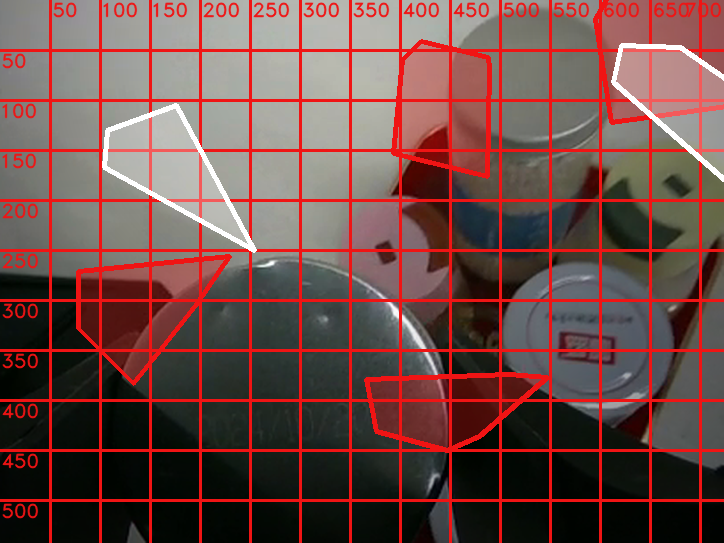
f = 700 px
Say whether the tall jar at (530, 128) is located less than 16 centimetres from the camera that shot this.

nope

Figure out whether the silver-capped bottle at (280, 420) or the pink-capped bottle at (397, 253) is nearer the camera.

the silver-capped bottle

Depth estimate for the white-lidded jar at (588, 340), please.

approx. 26.7 centimetres

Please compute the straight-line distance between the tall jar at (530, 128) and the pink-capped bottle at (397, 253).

approx. 7.0 centimetres

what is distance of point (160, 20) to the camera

approx. 48.7 centimetres

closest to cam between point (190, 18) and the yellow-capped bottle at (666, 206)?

the yellow-capped bottle at (666, 206)

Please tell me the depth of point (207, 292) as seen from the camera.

approx. 11.4 centimetres

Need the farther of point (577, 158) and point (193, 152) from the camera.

point (193, 152)

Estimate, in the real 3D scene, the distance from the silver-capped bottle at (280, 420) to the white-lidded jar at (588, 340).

approx. 18.6 centimetres

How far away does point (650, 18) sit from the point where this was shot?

approx. 43.3 centimetres

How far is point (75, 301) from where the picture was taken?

approx. 25.3 centimetres

